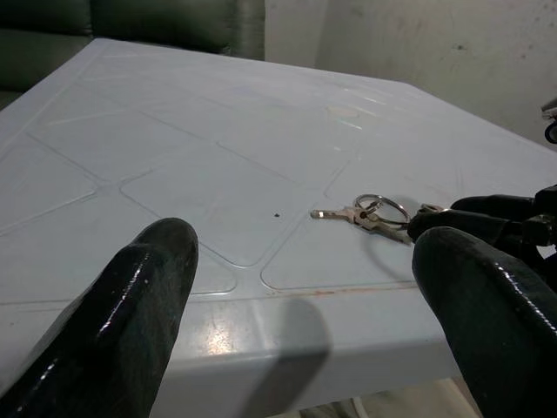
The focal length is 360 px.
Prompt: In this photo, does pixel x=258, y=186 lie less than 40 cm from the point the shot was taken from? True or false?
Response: true

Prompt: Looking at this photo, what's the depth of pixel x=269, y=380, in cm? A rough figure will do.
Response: 14 cm

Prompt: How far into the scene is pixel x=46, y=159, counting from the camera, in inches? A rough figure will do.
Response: 9 in

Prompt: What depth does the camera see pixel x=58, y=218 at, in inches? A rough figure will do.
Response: 7 in

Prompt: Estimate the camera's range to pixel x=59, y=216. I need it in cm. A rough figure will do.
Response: 18 cm

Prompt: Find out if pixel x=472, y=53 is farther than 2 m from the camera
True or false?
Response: false

